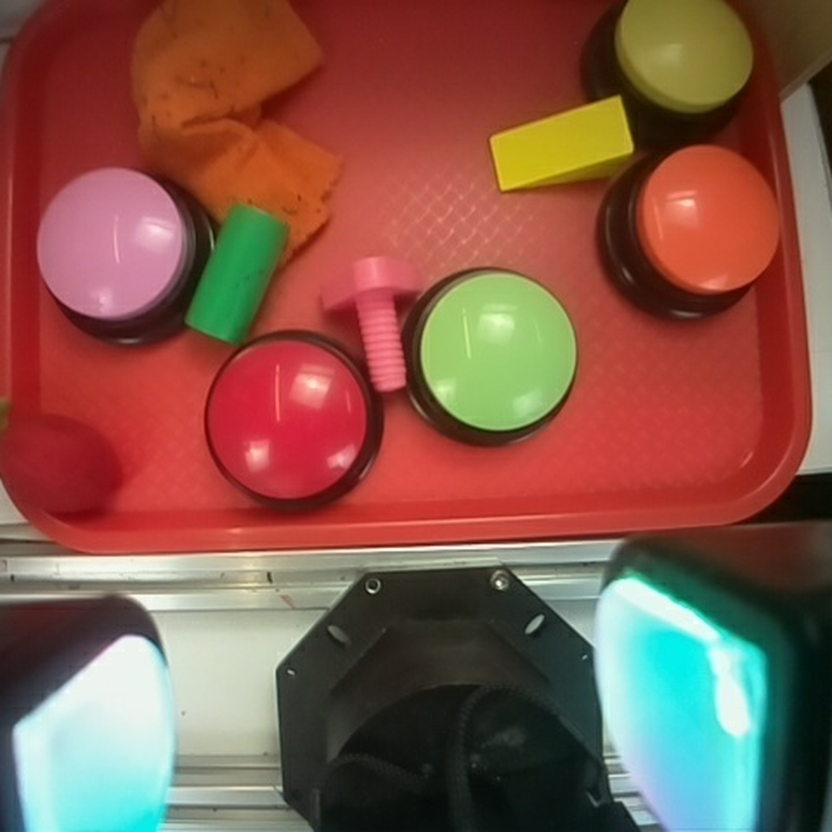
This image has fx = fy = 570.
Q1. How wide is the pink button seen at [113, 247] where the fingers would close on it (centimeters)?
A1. Probably around 7.0 centimeters.

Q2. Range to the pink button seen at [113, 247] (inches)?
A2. Roughly 10.0 inches from the viewpoint.

